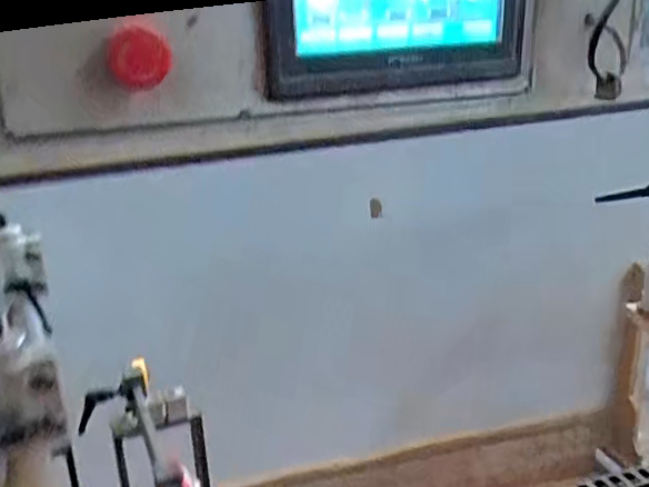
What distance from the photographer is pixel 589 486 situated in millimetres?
1553

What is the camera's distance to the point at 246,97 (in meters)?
0.418

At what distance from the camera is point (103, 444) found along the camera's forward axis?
36.22 inches

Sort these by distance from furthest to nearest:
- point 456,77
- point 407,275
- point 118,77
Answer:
point 407,275 > point 456,77 > point 118,77

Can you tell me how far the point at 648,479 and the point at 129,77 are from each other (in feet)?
5.427

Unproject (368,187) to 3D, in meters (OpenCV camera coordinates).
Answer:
(0.080, -0.102, 1.219)

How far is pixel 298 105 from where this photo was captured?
0.434m

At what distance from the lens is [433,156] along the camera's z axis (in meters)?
1.023

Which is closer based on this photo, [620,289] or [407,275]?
[407,275]

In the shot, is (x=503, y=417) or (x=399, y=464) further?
(x=503, y=417)

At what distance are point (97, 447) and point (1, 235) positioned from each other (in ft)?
1.142

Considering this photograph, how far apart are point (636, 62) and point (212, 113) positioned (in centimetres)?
39.7

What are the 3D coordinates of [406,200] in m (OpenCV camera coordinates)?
(0.152, -0.079, 1.247)

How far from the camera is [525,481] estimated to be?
77.21 inches

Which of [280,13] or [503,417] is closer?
[280,13]

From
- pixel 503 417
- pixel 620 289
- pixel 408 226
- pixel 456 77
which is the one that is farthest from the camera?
pixel 503 417

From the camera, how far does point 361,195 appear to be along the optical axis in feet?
4.136

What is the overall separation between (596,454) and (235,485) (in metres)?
1.165

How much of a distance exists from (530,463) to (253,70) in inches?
72.85

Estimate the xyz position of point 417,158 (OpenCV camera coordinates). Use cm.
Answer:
(14.5, -13.3, 105.0)

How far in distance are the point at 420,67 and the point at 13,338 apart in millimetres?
351

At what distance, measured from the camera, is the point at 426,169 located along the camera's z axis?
3.563 feet

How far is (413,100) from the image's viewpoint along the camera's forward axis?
1.569ft
